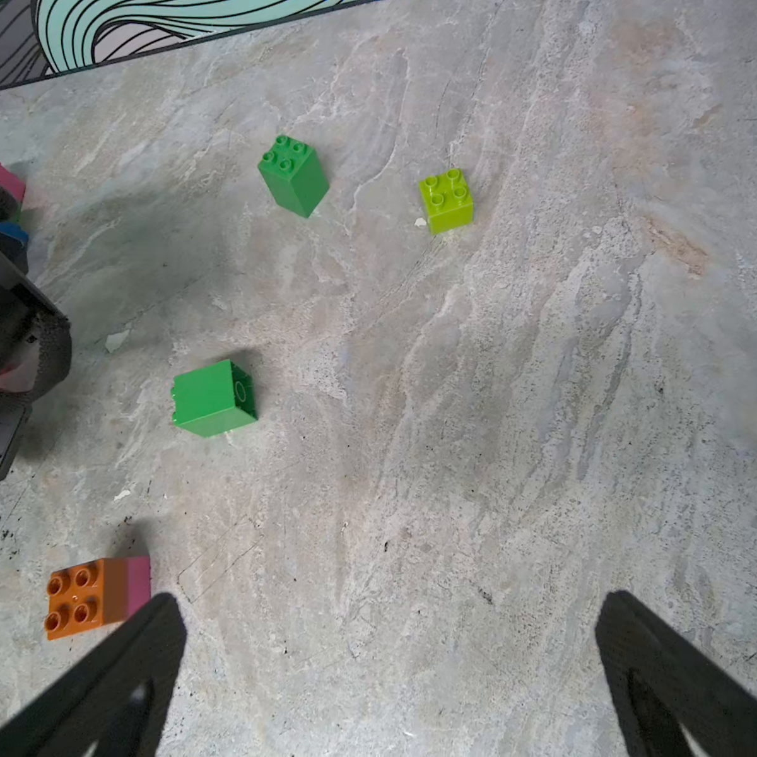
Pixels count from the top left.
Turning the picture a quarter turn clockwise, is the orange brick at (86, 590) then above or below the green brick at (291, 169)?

Above.

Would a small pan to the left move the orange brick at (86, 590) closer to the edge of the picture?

No.

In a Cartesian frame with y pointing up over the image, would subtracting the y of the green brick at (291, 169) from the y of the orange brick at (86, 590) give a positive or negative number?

Negative.

